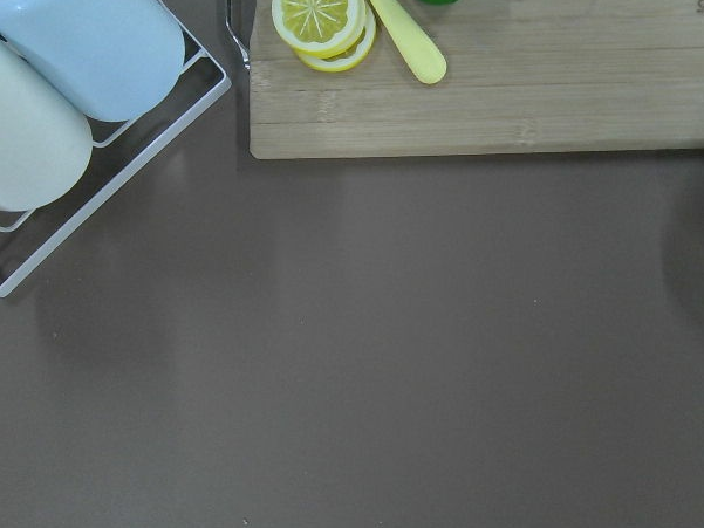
Is the spot at pixel (243,511) in excess of 30 inches from the lens? True or false?
Answer: false
What is the distance between the camera and the spot at pixel (582,101)?
Answer: Roughly 14.3 inches.
i need the depth for the spot at pixel (178,233)
Answer: It's about 15.0 inches away.
Need depth of the spot at pixel (247,479) from the camera.
Answer: 14.5 inches.
Depth estimate for the spot at pixel (230,275), please.
Answer: Depth: 14.9 inches.
What's the as-the-crow-flies distance from the spot at pixel (559,204) to the spot at pixel (388,93)?
Answer: My estimate is 5.5 inches.
What is the distance between the camera and the spot at pixel (388,93)?
Answer: 14.5 inches, roughly.
